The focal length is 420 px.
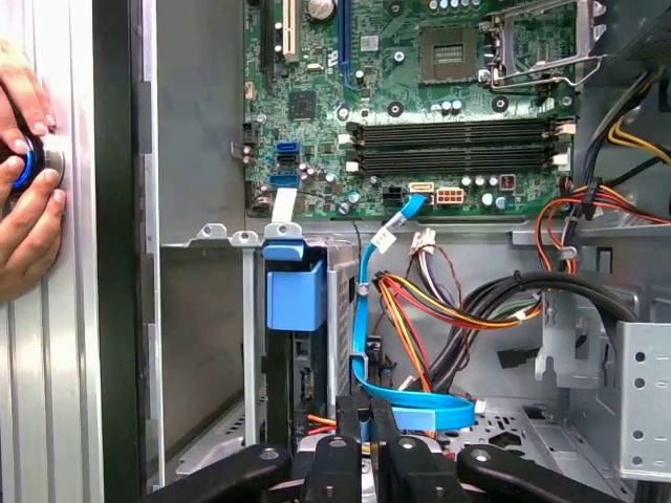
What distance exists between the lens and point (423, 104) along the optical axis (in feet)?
1.02

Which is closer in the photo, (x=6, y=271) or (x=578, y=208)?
(x=578, y=208)

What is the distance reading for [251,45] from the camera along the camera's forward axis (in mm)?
335

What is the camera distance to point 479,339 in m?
0.33

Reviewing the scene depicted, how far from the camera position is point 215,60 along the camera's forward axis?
0.30 m

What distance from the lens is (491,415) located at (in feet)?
1.04

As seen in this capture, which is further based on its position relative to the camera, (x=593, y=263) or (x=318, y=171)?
(x=318, y=171)

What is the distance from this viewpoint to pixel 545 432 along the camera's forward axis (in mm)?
291

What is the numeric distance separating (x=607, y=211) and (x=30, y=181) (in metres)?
0.46

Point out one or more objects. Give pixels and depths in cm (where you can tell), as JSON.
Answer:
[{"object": "looping blue data cable", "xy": [362, 318]}, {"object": "disk", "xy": [296, 299], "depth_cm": 18.8}]

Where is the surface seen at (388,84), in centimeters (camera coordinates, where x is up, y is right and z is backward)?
(13.2, 4.0, -31.7)

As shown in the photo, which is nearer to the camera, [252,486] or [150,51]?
[252,486]

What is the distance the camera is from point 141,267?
0.617 feet

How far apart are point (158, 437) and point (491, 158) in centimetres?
27.3

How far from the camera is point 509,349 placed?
12.70 inches

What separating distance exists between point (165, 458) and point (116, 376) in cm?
4.6

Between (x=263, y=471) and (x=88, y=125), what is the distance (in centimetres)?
39.7

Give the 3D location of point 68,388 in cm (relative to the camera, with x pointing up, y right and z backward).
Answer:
(-12.7, -25.8, -39.6)
